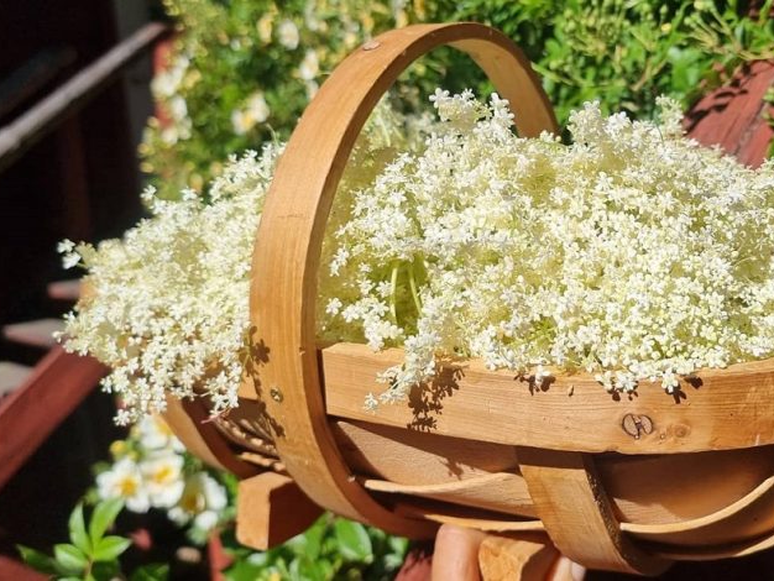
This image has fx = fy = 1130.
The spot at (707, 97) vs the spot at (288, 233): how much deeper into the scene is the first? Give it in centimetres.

around 27.3 centimeters

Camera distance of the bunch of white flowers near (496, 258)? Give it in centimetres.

around 44.8 centimeters

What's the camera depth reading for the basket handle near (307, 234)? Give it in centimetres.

around 41.8 centimeters

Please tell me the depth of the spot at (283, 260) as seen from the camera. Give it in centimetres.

around 42.3 centimeters

